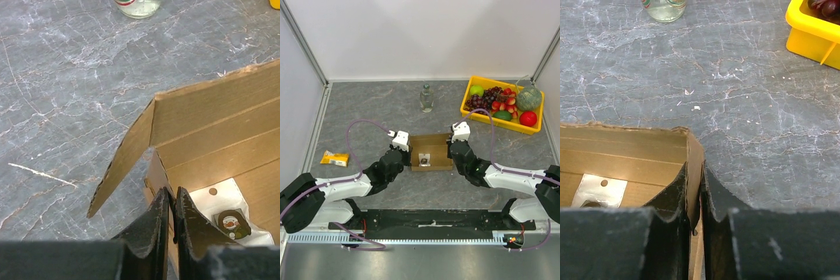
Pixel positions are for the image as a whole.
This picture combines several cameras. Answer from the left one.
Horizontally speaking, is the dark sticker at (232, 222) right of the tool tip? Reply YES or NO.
YES

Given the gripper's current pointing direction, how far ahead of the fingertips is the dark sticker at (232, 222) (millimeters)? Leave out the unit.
27

